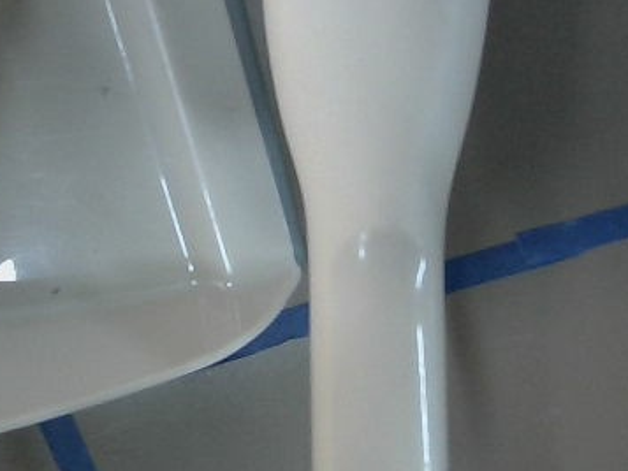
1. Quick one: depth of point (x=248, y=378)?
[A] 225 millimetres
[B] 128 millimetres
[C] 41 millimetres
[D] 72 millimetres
A
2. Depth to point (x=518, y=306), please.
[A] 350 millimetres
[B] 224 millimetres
B
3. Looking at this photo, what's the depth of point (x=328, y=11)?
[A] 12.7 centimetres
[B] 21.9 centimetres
A
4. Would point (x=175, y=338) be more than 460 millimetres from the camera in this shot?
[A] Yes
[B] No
B
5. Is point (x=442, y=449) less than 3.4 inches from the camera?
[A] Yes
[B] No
B
